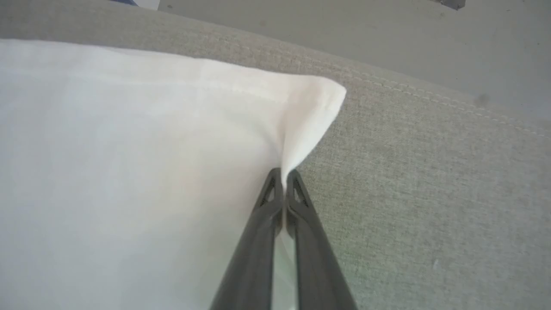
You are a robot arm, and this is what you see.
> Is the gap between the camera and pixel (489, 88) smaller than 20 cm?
no
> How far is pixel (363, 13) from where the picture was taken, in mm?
449 mm
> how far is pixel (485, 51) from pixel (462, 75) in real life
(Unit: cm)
8.7 cm
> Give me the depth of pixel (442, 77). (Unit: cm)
46.2 cm
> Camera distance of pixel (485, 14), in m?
0.461 m
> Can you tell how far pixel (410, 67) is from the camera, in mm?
458 mm
